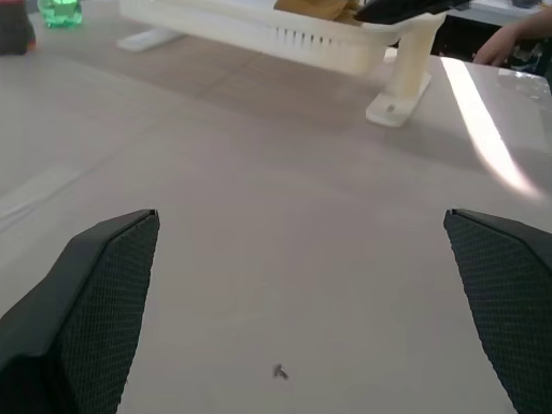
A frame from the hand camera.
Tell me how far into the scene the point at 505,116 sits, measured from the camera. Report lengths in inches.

18.6

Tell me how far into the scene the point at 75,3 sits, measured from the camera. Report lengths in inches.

23.6

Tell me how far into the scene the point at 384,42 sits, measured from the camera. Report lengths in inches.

14.8

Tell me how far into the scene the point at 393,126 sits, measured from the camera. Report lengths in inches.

17.1

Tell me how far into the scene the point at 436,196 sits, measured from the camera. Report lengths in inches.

13.5

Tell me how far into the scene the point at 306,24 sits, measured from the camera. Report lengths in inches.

14.9

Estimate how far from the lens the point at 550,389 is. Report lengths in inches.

2.7

